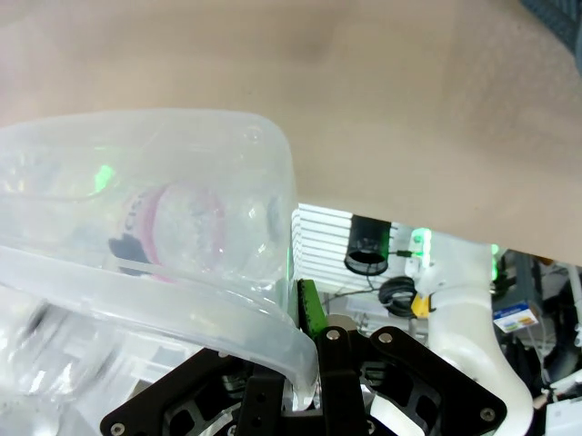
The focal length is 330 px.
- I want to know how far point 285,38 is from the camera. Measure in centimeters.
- 25.8 cm
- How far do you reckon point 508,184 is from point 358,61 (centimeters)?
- 21.5 cm
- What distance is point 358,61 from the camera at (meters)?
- 0.259 m
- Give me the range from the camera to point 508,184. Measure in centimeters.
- 31.2 cm
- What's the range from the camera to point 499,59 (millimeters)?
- 217 mm
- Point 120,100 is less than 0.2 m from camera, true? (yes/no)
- no
